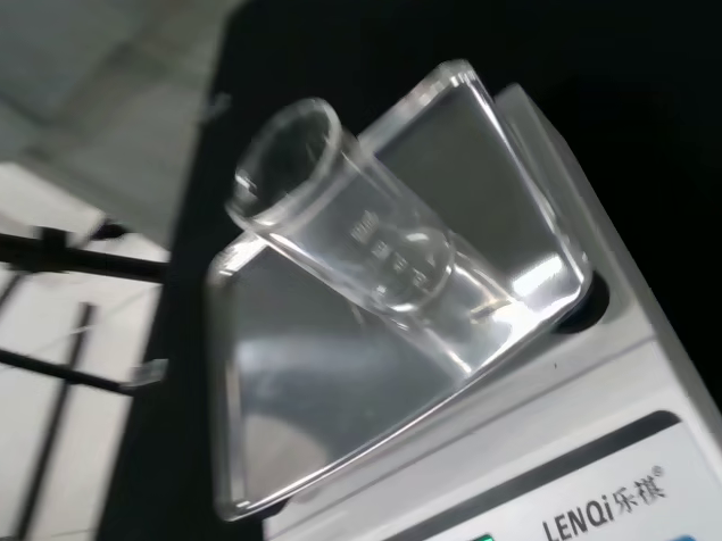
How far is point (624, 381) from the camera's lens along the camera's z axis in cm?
23.5

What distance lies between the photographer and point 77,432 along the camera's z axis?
189.3 centimetres

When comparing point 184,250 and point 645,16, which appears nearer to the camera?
point 645,16

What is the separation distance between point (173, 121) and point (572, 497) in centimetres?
106.1

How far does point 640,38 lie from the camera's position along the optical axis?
1.040 feet

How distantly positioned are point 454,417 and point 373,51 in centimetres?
31.4

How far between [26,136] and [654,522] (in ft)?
4.09

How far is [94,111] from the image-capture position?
1.17 meters

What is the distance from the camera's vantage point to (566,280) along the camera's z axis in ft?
0.82

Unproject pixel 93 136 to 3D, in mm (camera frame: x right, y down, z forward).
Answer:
(-460, -231, 1209)

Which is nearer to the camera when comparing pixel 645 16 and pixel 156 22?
pixel 645 16

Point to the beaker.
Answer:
(361, 252)

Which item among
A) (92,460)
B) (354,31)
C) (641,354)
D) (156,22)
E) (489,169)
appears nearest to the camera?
(641,354)

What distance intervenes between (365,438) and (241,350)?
106 millimetres

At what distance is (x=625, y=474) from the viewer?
0.23 meters

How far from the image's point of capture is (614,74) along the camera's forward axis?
31.9 centimetres

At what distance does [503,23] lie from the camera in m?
0.39

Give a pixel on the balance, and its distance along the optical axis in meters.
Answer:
[588, 451], 0.235 meters

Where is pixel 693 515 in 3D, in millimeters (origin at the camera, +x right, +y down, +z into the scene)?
(100, 74, 211)
